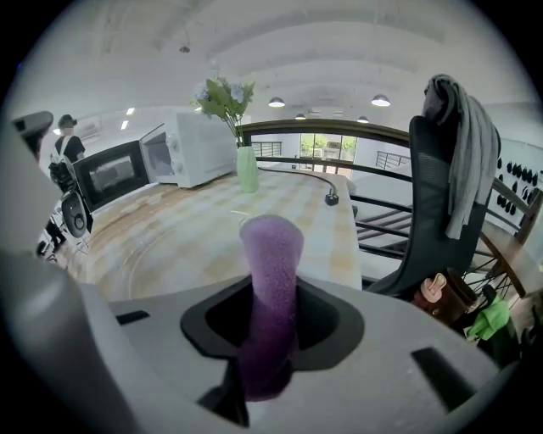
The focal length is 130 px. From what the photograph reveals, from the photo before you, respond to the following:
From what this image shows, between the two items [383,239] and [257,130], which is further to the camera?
[383,239]

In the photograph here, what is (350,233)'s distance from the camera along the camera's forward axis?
189 mm

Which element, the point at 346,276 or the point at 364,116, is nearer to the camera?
the point at 346,276

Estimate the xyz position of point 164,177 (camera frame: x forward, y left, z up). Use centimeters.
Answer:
(46.8, 50.7, 16.1)

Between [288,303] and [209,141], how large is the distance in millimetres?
505

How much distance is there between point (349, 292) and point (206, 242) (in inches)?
7.28

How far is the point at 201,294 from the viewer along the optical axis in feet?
0.207

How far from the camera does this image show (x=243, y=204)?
0.941 ft

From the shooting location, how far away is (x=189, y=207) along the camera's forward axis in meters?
0.281

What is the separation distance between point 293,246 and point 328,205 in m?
0.217

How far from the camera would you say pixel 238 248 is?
0.166 m

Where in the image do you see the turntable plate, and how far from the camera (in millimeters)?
(183, 253), 153 millimeters

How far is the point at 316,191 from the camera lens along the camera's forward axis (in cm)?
35.3

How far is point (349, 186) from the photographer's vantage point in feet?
1.814

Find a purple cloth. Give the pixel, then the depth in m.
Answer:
(270,247), 0.090 m

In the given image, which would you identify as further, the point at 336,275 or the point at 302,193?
the point at 302,193

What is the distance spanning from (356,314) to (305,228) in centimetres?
16.3

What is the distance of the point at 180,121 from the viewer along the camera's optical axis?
0.881 ft

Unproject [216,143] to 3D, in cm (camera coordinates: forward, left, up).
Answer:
(42.4, 21.7, 26.1)
